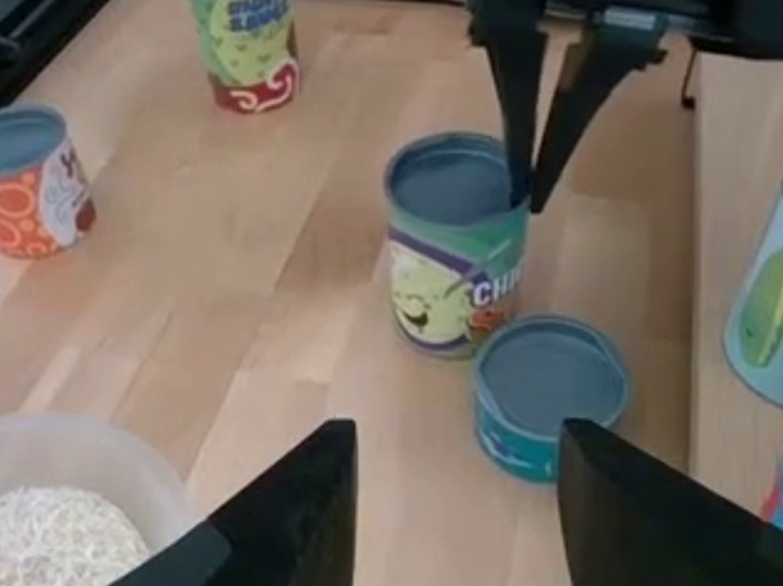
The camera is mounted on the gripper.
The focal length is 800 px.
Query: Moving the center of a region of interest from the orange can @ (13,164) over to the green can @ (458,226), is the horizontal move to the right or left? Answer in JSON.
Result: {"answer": "right"}
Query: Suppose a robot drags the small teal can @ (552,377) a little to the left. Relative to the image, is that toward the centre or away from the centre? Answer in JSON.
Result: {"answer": "toward the centre"}
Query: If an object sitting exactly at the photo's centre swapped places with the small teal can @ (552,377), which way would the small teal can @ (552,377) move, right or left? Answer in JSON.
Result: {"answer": "left"}
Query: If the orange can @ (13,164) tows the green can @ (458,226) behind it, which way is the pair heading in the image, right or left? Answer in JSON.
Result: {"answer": "left"}
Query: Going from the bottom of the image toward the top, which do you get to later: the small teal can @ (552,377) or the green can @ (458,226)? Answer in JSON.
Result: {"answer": "the green can"}
